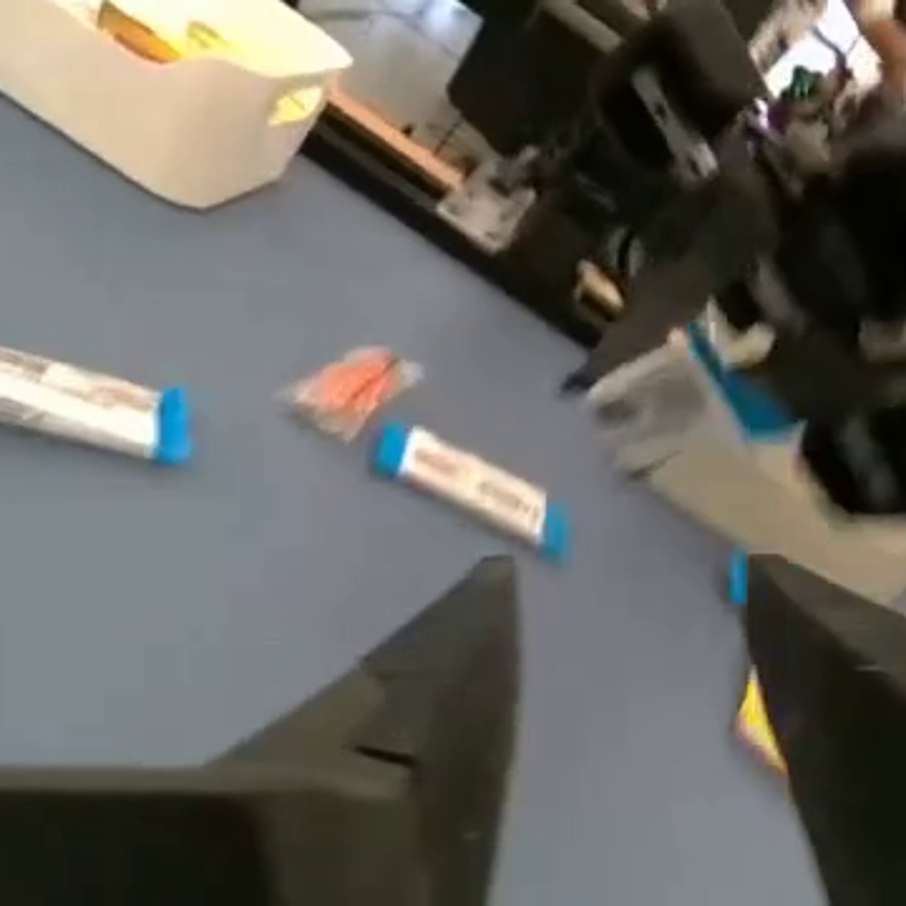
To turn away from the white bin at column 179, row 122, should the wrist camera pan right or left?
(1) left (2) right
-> (2) right
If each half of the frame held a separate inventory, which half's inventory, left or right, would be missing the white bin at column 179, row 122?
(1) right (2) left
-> (1) right
